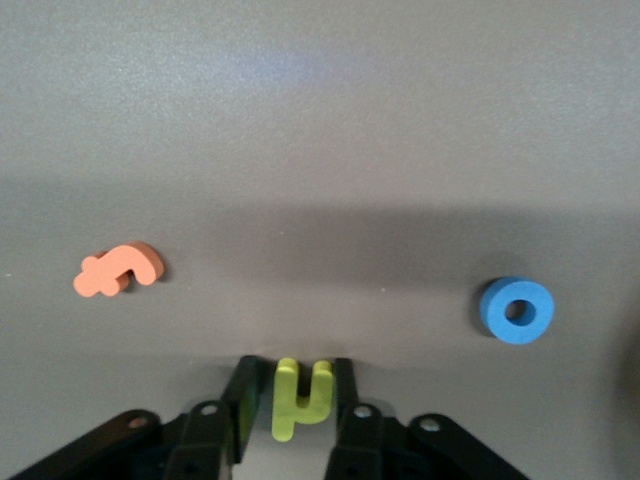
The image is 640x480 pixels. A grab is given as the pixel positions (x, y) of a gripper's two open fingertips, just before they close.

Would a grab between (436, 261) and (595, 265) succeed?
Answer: No

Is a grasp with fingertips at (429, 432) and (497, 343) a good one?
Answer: No

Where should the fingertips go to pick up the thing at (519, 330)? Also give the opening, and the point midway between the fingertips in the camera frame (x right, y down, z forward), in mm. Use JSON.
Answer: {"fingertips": [[470, 351], [555, 260]], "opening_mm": 47, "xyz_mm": [72, 25, 147]}

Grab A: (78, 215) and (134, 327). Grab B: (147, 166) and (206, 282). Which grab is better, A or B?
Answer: A

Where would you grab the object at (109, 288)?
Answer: [[97, 221], [139, 314]]

